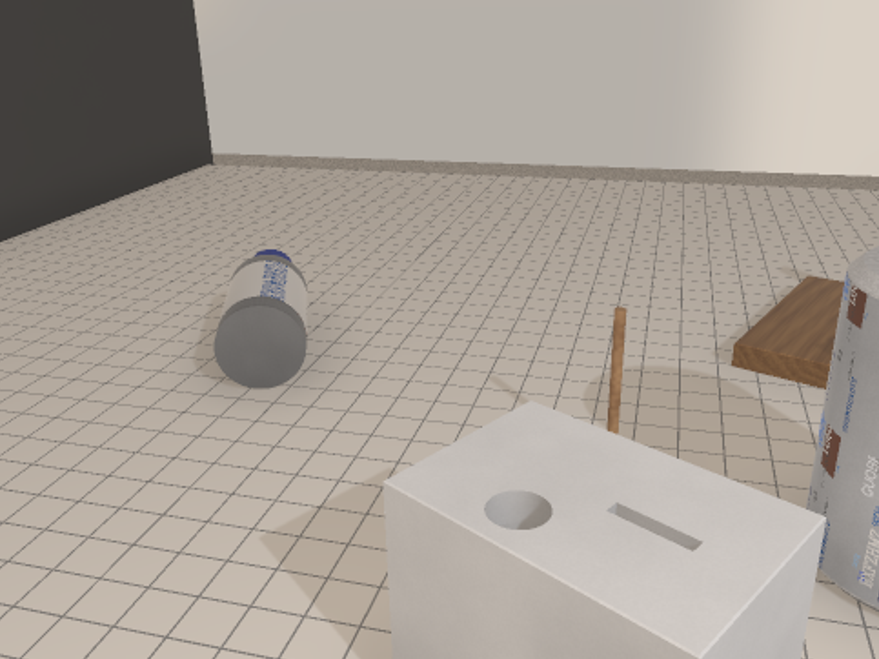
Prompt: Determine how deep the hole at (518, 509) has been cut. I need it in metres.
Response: 0.010

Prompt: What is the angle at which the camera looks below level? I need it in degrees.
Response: 22

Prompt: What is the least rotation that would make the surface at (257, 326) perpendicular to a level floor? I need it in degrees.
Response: 0

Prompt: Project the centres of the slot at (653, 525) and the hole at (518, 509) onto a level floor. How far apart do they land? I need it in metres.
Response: 0.032

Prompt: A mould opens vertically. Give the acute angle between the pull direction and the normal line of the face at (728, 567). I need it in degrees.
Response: 0

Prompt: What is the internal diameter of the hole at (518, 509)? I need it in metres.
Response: 0.016

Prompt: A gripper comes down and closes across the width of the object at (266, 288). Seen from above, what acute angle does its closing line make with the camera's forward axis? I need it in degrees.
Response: 82

